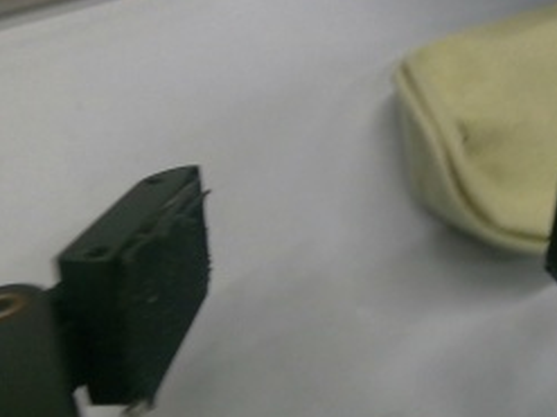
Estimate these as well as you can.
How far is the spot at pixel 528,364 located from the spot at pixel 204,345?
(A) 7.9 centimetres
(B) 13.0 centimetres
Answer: A
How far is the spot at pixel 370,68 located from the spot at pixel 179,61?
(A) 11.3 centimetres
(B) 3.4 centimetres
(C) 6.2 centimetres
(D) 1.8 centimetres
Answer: C
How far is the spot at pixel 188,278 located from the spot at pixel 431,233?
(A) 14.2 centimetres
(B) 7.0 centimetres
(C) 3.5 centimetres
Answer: B
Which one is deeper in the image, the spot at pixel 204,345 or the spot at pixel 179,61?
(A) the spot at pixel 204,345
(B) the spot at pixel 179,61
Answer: B
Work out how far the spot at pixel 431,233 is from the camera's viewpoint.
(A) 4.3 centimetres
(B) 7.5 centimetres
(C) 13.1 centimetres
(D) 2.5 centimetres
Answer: C
